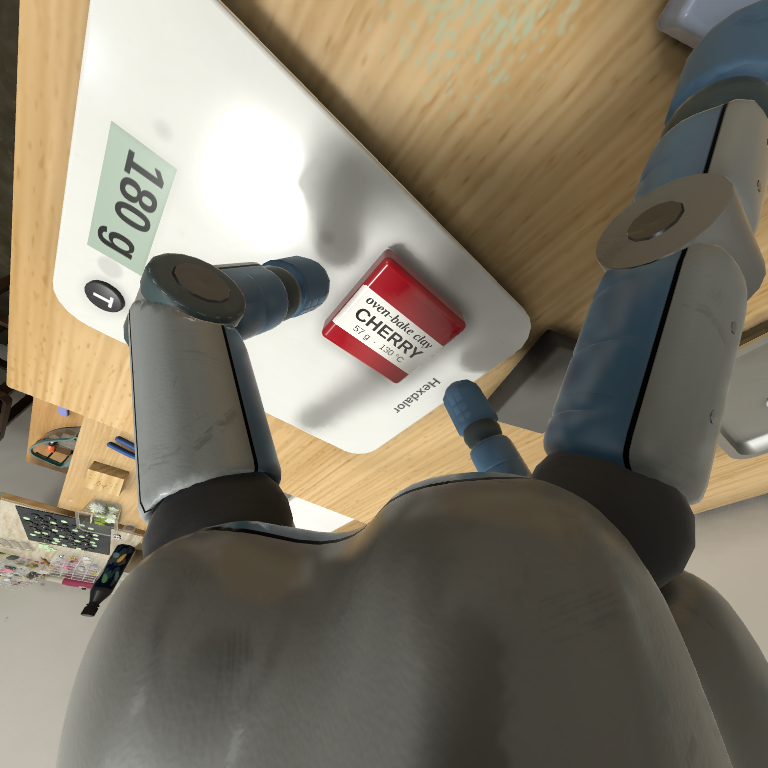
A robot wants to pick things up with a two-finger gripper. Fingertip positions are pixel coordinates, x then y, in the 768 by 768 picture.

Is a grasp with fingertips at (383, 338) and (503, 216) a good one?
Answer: No

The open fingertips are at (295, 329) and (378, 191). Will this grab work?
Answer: No

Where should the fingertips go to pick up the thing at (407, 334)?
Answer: [[333, 272], [441, 356]]

